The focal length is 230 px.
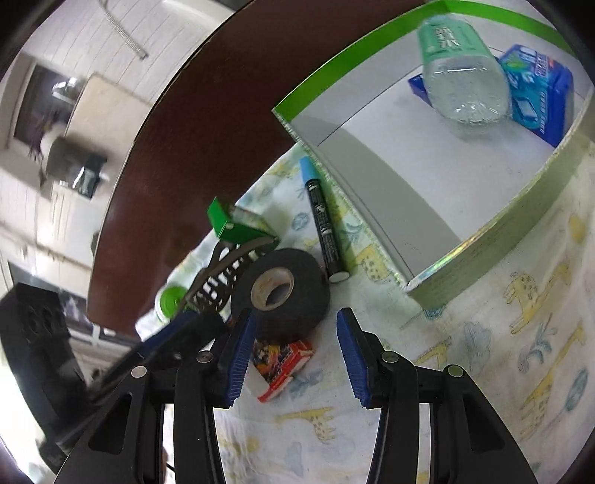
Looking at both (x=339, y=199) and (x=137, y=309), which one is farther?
(x=137, y=309)

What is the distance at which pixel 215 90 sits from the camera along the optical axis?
16.5 cm

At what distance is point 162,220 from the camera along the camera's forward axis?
25.3 centimetres

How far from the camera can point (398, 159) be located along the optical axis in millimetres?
154

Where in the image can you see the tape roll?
(281, 294)

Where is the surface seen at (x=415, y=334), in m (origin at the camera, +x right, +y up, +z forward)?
(0.066, -0.044, 0.108)

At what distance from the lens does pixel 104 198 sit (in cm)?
63.9

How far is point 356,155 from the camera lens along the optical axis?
0.185 m

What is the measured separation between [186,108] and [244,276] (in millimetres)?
171

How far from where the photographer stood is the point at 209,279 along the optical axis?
7.50 inches

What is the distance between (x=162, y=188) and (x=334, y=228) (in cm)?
19.8

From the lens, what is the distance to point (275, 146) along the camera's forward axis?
0.739ft

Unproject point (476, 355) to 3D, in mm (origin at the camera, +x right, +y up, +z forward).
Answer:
(90, -51, 80)

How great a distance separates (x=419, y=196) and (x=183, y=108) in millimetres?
218

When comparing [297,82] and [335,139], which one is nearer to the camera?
[297,82]

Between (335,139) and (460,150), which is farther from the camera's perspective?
(335,139)

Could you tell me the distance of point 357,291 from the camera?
0.143 m

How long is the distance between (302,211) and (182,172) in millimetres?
140
